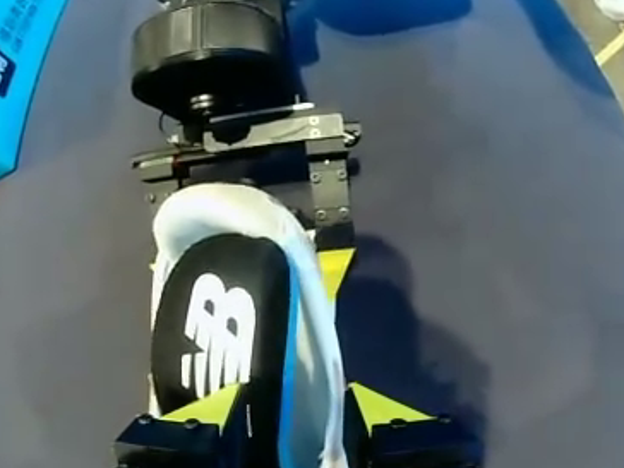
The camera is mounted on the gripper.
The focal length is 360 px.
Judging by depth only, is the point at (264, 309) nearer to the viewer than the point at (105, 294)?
yes
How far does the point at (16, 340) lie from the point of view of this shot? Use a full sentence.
As far as I can tell, the point at (16, 340) is 253 millimeters from the camera.
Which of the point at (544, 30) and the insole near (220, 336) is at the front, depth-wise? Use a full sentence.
Comparing the point at (544, 30) with the insole near (220, 336), the nearer to the camera is the insole near (220, 336).
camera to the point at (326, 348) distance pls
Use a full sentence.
The range from the camera to the point at (326, 348) is 138 millimeters.
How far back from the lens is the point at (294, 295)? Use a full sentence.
Measured from the camera, the point at (294, 295) is 136 millimeters away.
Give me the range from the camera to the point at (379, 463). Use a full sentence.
Looking through the camera, the point at (379, 463) is about 69 millimeters away.
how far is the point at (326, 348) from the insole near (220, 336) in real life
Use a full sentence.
Going straight from the insole near (220, 336) to the point at (326, 348) covers 42 millimeters.
